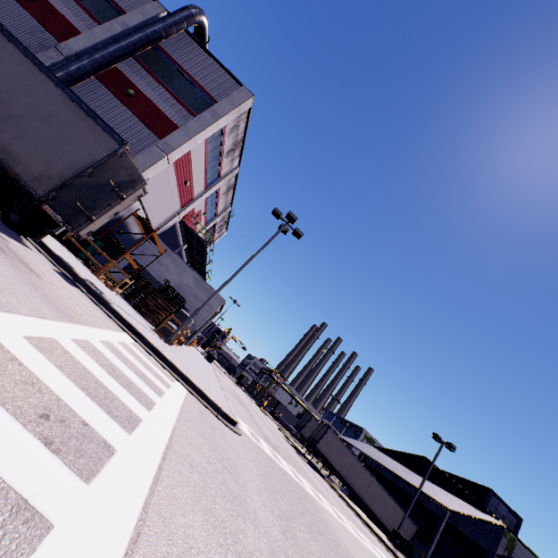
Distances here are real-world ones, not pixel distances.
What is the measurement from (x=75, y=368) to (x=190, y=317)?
36.7ft

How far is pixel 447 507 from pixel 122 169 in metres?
35.8

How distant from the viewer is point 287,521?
20.0 feet

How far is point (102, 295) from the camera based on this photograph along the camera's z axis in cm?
1052

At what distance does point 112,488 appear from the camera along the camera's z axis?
2.59m

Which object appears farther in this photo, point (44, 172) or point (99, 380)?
point (44, 172)

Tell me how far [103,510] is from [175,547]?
80 centimetres

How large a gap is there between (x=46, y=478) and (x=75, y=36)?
2454 cm

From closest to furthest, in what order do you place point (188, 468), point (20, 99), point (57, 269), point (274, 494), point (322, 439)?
point (188, 468) < point (274, 494) < point (20, 99) < point (57, 269) < point (322, 439)

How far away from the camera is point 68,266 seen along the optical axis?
33.5ft

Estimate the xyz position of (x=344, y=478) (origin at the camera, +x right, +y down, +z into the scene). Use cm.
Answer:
(728, 2233, 3217)

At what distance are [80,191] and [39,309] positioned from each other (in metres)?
4.46

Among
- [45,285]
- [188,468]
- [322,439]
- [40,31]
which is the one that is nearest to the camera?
[188,468]

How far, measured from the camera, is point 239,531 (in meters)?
3.90

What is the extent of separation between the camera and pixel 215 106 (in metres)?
18.3

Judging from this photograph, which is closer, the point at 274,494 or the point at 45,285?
the point at 45,285

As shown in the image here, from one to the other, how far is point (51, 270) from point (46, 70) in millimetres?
5843

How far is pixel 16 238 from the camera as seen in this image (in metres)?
8.54

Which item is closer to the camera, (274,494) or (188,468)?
(188,468)

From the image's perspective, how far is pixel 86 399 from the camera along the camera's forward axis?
3.60 m

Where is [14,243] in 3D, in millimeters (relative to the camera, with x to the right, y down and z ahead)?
(-7221, -983, 7839)

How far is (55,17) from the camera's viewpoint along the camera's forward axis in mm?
17202

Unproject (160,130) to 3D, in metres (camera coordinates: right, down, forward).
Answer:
(-7.19, -8.97, 17.25)
